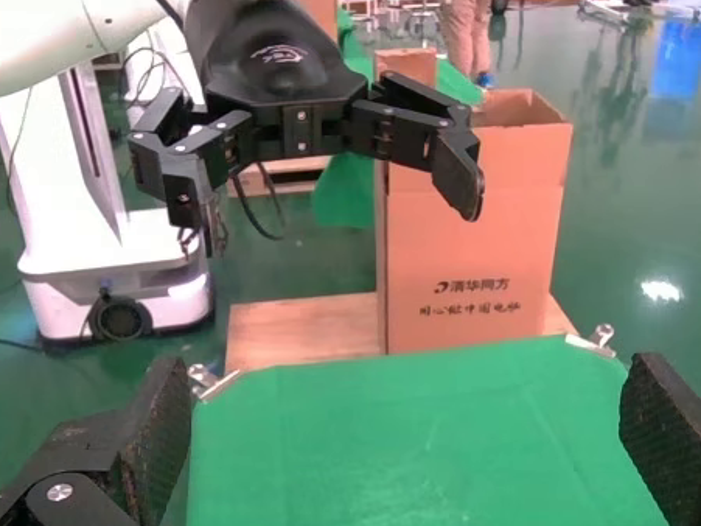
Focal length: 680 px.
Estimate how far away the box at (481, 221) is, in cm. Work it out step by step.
Actual size ≈ 42.5 cm
Edge pixels: (376, 221), (558, 221)
Apparent size = 558 − 376 = 182 px
Depth = focal length × actual size ÷ apparent size = 680 × 42.5 ÷ 182 = 158.8 cm
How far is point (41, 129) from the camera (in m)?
2.01
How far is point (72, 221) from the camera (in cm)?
219.2
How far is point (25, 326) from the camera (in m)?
2.46
